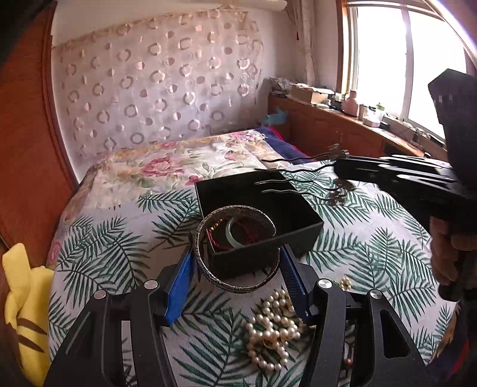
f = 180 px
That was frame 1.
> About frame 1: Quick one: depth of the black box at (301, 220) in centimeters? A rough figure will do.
23 cm
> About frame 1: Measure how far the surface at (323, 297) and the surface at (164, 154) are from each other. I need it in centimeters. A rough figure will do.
125 cm
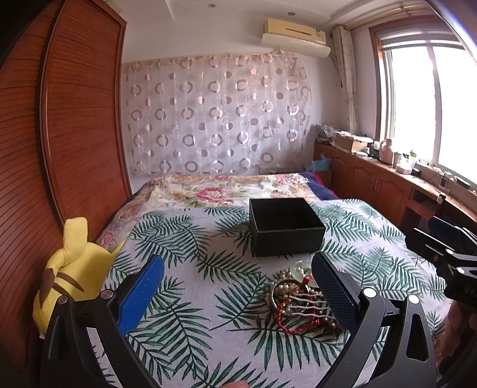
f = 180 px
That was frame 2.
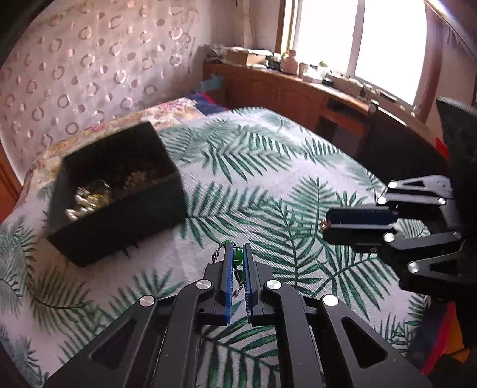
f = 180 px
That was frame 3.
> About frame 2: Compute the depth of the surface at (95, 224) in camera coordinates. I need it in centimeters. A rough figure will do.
78 cm
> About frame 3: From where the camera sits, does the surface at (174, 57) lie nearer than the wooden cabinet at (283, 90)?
no
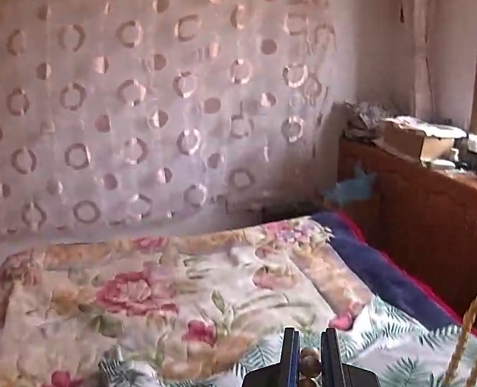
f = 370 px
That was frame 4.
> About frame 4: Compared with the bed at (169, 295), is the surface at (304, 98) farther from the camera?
yes
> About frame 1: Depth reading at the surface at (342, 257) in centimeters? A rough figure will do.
21 cm
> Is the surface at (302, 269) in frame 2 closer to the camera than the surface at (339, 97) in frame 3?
yes
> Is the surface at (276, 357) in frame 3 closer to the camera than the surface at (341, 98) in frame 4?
yes
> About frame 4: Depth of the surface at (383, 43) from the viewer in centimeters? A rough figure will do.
216 cm
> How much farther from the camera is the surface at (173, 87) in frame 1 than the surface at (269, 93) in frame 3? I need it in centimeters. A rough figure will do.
25 cm
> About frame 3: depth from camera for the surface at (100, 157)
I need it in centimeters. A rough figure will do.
17 cm
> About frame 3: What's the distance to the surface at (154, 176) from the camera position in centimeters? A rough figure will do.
18 cm
